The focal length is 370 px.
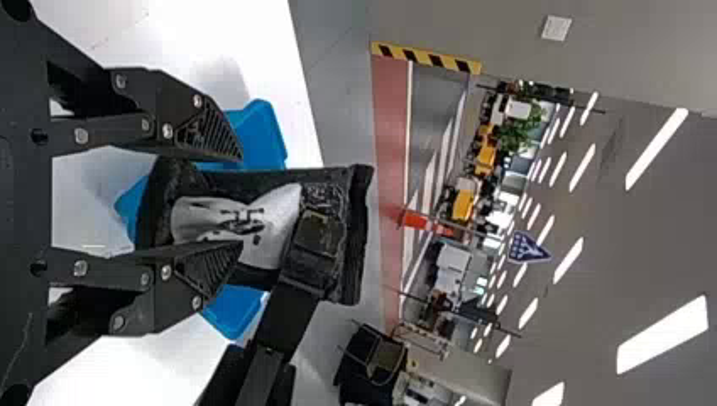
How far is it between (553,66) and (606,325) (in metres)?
2.994

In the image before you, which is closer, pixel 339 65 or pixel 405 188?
pixel 339 65

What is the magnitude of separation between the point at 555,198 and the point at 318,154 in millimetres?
7503

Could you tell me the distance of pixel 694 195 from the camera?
3114mm

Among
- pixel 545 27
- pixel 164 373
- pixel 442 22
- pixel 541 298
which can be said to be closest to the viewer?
pixel 164 373

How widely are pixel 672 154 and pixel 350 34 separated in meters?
3.573

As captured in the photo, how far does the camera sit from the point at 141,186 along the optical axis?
1.315ft

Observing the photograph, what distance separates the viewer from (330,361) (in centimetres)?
380.9

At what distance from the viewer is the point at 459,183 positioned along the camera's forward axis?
29.995ft

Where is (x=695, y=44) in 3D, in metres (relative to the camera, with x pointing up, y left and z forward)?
(0.780, -1.672, 1.805)

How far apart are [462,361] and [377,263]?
3326mm

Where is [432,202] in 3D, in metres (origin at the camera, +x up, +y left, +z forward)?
(-0.010, -1.443, 7.233)

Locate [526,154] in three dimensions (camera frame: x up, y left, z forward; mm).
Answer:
(1265, -4522, 9826)

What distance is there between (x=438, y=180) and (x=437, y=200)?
80.8 centimetres

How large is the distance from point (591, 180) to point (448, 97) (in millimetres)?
2675

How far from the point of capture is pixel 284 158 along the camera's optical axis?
21.78 inches

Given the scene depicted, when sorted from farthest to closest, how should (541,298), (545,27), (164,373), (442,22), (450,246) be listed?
(450,246), (541,298), (442,22), (545,27), (164,373)

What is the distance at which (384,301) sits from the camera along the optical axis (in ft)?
19.112

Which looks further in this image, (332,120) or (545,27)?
(332,120)

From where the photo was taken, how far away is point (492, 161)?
31.841 ft

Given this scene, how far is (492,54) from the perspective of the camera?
2274mm

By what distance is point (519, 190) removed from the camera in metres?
9.683

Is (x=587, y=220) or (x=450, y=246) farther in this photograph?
(x=450, y=246)
